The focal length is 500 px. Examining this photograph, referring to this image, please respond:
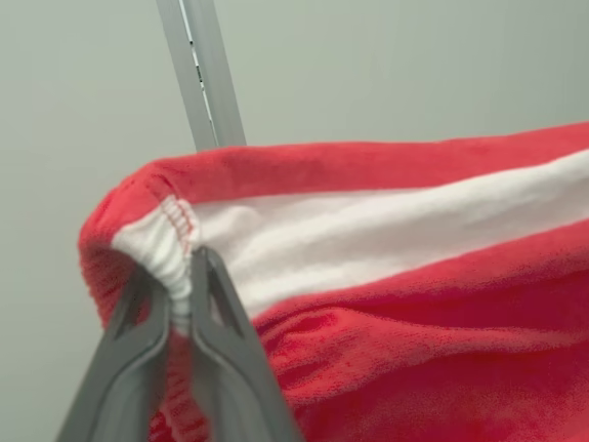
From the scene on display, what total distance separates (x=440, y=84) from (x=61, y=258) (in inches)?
22.84

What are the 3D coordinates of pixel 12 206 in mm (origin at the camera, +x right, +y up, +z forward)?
(-309, 17, 505)

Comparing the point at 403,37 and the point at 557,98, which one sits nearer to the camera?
the point at 403,37

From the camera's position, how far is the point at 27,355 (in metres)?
0.562

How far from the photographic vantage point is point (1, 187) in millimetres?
490

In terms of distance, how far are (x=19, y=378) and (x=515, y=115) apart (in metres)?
0.850

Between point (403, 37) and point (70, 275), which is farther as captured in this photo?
point (403, 37)

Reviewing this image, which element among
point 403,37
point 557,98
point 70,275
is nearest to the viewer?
point 70,275

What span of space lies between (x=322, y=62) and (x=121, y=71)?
25.6 centimetres

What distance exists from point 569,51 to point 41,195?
34.24 inches

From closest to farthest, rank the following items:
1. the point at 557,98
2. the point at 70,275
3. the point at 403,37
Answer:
1. the point at 70,275
2. the point at 403,37
3. the point at 557,98

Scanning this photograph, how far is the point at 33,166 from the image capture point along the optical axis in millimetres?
495

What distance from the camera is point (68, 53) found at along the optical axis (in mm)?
474

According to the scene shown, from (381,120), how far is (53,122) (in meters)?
0.441

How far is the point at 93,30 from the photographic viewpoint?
1.581 ft

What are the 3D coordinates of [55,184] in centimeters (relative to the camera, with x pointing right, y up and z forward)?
(-26.2, 4.3, 51.9)

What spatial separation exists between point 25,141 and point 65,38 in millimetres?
113

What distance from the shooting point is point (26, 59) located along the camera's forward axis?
0.454 meters

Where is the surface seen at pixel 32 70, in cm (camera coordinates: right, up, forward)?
(-25.8, 15.4, 46.0)

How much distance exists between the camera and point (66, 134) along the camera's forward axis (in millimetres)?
496

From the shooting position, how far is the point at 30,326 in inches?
21.95

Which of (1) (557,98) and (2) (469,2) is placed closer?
(2) (469,2)

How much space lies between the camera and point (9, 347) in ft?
1.801
